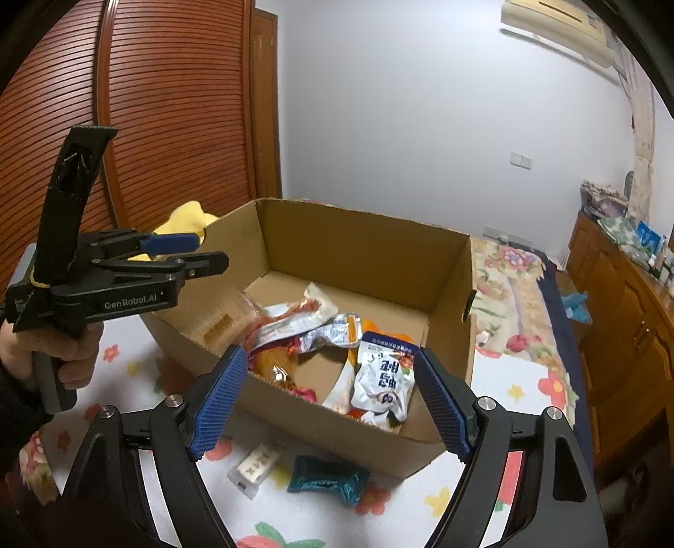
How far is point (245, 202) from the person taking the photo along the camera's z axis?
1199mm

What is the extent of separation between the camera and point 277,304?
36.0cm

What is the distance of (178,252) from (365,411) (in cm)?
22.4

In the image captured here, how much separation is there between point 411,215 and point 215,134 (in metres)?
1.546

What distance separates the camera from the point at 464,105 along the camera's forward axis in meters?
1.292

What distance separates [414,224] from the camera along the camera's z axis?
0.286 meters

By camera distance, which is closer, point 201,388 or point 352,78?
point 201,388

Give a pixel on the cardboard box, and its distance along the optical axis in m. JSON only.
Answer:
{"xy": [371, 439], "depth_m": 0.119}

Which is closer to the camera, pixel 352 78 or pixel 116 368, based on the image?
pixel 116 368

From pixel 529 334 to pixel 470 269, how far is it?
681 millimetres

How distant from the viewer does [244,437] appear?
20.5cm

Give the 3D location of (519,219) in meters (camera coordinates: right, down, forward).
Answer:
(1.420, -0.446, 1.532)

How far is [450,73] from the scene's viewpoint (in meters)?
1.196

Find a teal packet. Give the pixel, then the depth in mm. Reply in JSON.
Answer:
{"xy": [327, 483], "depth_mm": 157}

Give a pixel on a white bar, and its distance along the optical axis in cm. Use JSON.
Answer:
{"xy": [255, 466], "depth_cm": 17.1}

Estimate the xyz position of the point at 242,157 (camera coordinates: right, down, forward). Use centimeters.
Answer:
(-41.5, -57.7, 108.5)

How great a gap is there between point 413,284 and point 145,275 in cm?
29.5

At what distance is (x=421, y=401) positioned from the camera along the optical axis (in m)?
0.193

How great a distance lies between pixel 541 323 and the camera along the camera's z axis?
66.6 cm
